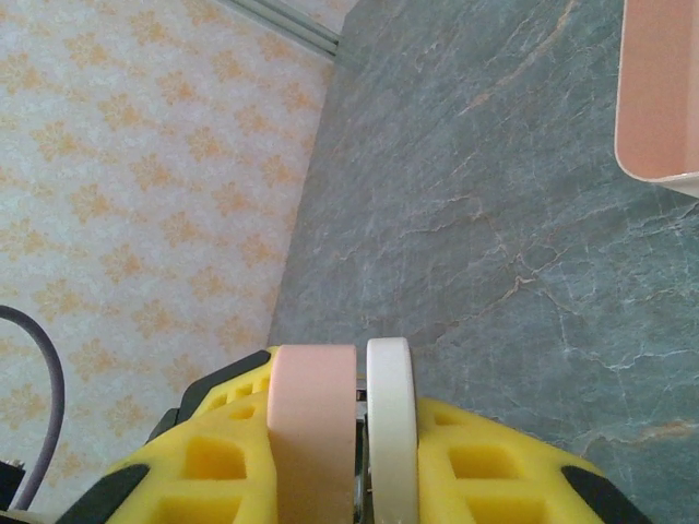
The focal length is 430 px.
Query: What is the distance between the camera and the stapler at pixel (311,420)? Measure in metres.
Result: 0.077 metres
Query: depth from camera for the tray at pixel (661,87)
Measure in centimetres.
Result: 19.2 centimetres
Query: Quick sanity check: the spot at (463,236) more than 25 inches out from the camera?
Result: no
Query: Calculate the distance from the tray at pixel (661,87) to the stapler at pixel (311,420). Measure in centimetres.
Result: 21.5 centimetres
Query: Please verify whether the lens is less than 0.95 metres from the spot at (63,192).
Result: yes
